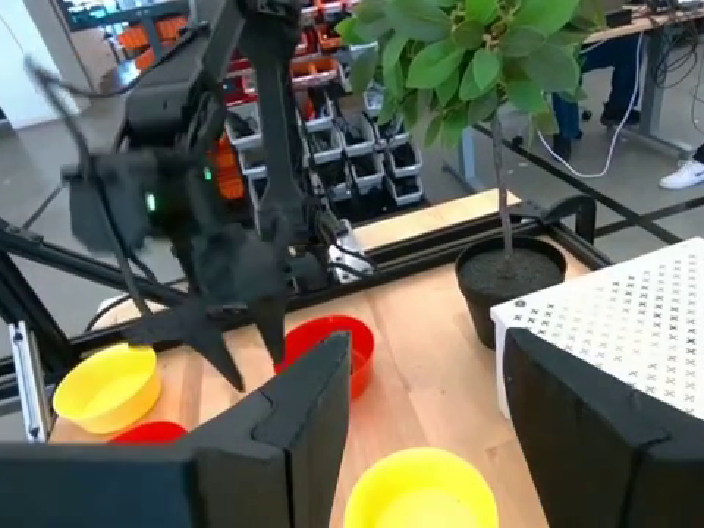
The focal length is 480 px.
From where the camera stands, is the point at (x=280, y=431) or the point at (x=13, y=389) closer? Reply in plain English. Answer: Between the point at (x=280, y=431) and the point at (x=13, y=389), the lens is nearest to the point at (x=280, y=431).
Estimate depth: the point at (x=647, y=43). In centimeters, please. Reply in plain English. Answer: Seen from the camera, the point at (x=647, y=43) lies at a depth of 244.4 cm.
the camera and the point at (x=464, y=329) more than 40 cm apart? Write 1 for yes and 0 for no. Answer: 1
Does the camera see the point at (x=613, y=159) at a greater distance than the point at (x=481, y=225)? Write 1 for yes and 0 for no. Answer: 1
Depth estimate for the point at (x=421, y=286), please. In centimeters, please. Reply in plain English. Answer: The distance from the camera to the point at (x=421, y=286) is 67.9 cm.
